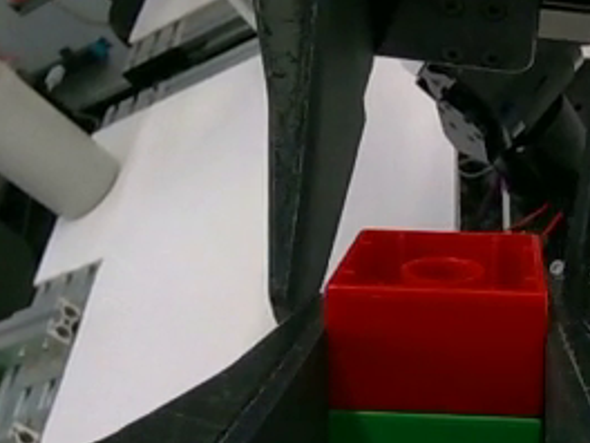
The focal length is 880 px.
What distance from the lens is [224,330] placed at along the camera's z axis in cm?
69.2

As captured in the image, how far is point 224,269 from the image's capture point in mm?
738

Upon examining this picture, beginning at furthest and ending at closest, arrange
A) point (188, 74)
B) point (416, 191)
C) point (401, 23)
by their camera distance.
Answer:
point (188, 74), point (416, 191), point (401, 23)

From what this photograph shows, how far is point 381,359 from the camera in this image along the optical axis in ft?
0.421

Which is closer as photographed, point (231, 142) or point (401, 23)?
point (401, 23)

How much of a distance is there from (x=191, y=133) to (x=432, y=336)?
0.800 m

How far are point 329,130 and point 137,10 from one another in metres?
1.261

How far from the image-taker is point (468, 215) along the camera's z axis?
1.949ft

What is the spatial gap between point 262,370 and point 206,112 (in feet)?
2.695

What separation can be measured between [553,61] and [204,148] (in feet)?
1.538

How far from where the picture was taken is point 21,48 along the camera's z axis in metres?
2.875

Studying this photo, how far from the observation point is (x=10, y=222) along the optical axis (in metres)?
1.934

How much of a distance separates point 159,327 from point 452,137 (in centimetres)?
33.5

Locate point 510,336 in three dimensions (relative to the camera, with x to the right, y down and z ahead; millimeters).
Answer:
(31, 17, 123)

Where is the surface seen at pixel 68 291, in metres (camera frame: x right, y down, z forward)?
(-0.203, 0.064, 0.866)

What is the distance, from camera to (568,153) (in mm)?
516

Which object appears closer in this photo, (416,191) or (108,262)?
(416,191)

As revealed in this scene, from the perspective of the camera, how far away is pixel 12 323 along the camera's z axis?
0.840 metres

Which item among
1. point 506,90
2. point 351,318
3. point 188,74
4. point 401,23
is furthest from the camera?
point 188,74

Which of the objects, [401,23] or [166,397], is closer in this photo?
[401,23]

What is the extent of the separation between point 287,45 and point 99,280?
0.713 m

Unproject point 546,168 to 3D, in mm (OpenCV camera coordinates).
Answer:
(152, -32, 518)

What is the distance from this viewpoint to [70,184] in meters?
0.914
